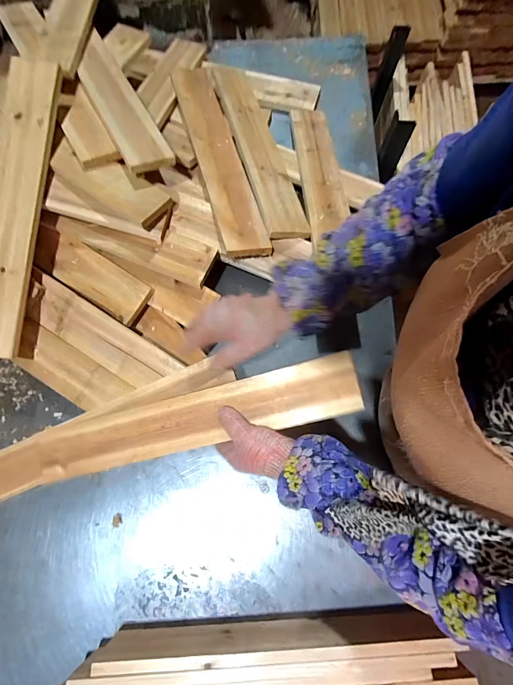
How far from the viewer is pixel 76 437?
45.9 centimetres

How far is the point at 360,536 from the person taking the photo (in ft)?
1.00

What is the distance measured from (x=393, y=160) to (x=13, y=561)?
1.03 meters

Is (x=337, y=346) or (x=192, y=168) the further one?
(x=192, y=168)

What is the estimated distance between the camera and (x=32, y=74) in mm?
560

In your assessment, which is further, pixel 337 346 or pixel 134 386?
pixel 337 346

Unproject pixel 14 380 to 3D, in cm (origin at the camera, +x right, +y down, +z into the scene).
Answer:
(-43.9, 7.4, 56.4)

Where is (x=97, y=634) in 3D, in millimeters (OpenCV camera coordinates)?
(-238, 439, 424)

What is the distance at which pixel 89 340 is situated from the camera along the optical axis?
1.775ft

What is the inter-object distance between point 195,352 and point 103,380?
0.539 feet

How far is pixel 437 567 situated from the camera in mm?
266

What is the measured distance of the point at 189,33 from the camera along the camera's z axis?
869mm

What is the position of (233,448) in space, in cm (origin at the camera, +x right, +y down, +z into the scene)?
(-3.2, 15.0, 42.1)

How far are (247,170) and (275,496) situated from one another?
23.57 inches

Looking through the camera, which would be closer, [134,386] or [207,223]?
[134,386]

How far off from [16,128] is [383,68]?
30.21 inches

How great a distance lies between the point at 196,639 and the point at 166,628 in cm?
5.8

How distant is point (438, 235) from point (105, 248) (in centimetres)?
51.9

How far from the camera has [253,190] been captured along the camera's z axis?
61.2cm

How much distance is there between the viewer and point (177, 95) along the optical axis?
2.361ft

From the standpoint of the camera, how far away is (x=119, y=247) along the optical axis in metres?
0.58
